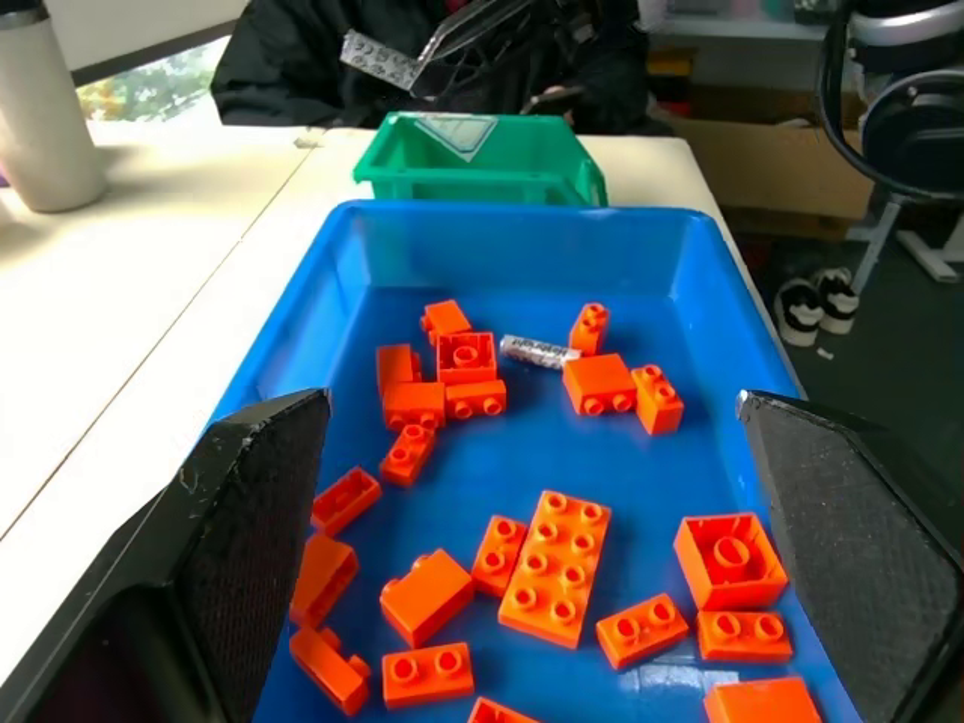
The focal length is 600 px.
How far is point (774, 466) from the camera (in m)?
0.089
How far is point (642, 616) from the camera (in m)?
0.212
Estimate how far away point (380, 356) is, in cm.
31.3
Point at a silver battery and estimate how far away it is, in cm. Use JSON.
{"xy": [527, 350], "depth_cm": 32.1}
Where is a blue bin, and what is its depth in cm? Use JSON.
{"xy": [320, 320], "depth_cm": 31.2}
